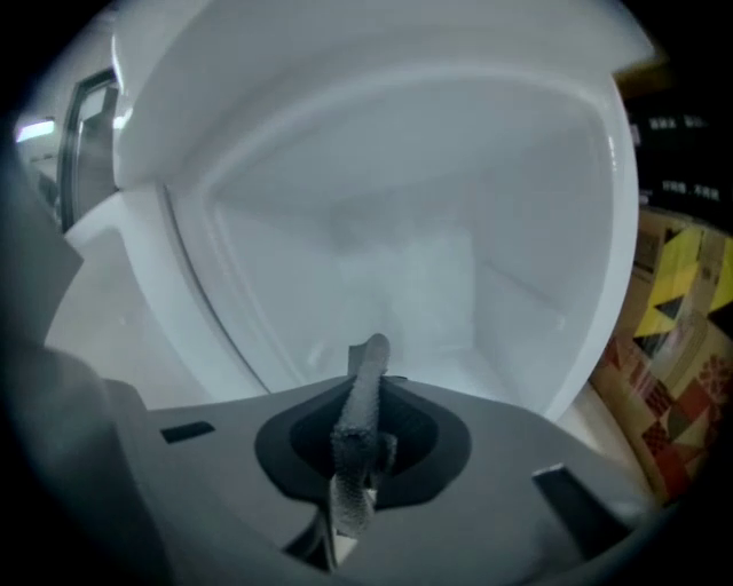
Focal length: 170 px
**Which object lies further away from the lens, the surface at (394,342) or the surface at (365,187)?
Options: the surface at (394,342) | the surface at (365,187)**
the surface at (394,342)

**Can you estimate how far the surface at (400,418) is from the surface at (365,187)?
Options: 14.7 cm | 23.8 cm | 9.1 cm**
23.8 cm

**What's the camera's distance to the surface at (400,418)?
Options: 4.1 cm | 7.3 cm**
7.3 cm

